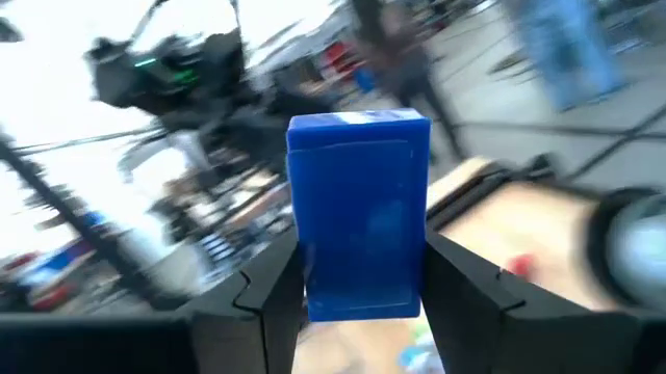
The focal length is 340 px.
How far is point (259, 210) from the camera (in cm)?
201.2
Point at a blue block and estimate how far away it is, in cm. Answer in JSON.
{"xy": [357, 157], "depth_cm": 8.3}
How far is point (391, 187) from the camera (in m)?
0.086
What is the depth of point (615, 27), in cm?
273.1
